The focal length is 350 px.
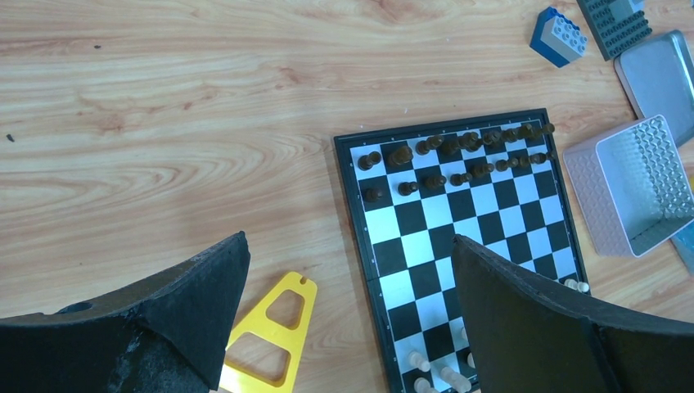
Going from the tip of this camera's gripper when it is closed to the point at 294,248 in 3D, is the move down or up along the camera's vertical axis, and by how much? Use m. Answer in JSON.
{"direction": "down", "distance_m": 0.034}

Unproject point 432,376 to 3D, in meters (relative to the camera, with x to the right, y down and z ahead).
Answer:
(0.088, 0.196, 0.391)

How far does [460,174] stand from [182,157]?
0.304 m

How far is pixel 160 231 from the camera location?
335mm

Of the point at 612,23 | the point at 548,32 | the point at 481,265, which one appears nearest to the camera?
the point at 481,265

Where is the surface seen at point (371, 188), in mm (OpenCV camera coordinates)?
(19, -12, 383)

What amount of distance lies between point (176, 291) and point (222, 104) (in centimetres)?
31.7

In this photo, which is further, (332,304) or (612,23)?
(612,23)

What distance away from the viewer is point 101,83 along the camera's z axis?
0.330m

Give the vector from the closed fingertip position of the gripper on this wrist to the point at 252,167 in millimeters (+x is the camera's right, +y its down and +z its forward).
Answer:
(-104, -51, 220)

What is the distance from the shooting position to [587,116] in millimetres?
549

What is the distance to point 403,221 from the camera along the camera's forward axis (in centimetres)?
39.8

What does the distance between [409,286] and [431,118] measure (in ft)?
0.695

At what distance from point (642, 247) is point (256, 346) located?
0.542m

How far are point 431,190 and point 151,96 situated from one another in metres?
0.311

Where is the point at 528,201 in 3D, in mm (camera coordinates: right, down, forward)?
(229, 3, 462)

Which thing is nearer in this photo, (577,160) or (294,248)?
(294,248)

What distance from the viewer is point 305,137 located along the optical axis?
0.392 meters

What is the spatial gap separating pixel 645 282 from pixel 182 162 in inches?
26.95

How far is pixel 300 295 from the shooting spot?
0.365 metres

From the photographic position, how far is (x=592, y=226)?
514 mm

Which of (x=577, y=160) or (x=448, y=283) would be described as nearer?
(x=448, y=283)

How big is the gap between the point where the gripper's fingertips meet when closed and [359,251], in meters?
0.233

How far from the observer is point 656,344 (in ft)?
0.166

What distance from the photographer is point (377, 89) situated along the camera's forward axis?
0.428m

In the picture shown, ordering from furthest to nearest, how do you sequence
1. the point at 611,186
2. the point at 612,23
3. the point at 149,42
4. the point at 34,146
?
1. the point at 612,23
2. the point at 611,186
3. the point at 149,42
4. the point at 34,146

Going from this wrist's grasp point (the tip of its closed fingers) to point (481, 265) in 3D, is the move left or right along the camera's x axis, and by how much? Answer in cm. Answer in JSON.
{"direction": "right", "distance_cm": 4.3}
